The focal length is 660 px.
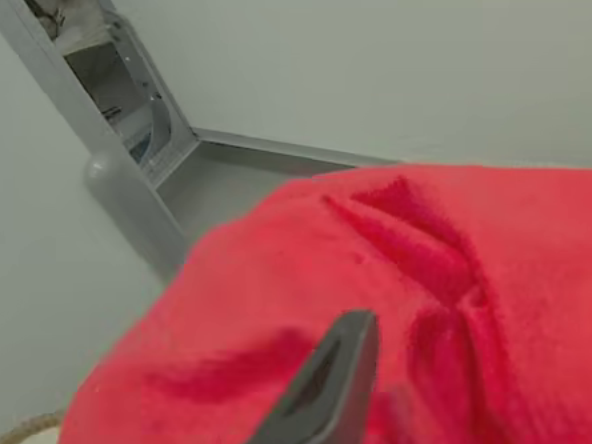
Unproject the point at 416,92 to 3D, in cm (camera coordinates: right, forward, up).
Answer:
(12.4, 68.9, 13.6)

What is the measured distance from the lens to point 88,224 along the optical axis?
64.7cm

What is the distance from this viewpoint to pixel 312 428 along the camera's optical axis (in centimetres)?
8.0

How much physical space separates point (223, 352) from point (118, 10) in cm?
77.6

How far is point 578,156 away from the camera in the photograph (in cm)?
62.3

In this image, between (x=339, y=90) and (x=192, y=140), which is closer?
(x=339, y=90)

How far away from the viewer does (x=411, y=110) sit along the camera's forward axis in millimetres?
709

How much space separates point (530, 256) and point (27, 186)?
1.730ft

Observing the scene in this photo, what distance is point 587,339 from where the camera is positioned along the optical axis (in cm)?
11.3

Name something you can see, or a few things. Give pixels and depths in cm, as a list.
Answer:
- crumpled red garment [495,226]: 14.0 cm

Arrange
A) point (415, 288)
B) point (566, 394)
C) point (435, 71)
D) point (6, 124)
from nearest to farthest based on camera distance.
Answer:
point (566, 394) → point (415, 288) → point (6, 124) → point (435, 71)

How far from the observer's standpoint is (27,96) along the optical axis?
580mm

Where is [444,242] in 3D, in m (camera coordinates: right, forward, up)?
(0.033, 0.144, -0.004)

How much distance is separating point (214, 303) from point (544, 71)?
52.2 cm

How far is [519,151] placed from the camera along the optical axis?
0.664 m

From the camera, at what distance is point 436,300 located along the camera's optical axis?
13.1cm

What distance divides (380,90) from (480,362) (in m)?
0.619

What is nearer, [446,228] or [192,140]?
[446,228]
